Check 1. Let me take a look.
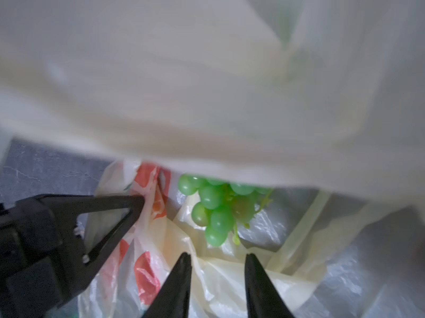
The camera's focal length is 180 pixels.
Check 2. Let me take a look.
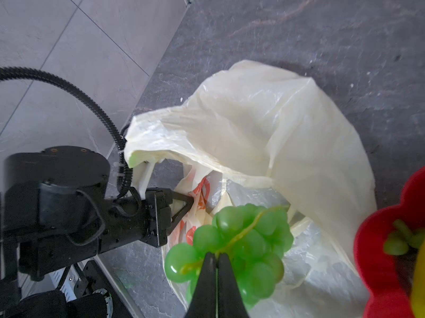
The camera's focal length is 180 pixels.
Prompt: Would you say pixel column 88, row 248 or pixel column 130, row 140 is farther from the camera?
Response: pixel column 88, row 248

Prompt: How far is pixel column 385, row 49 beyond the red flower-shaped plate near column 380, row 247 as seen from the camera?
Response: approximately 7.9cm

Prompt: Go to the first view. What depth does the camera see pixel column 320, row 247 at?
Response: approximately 13.7cm

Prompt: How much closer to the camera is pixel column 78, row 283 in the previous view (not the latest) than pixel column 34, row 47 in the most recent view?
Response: 27.8cm

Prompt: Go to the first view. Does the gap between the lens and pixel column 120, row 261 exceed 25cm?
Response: no

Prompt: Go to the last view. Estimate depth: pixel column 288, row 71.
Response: approximately 22.0cm

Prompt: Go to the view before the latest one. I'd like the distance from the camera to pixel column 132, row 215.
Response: approximately 16.8cm

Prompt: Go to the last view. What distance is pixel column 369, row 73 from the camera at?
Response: approximately 26.2cm

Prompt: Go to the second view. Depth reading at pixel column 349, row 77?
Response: approximately 27.3cm

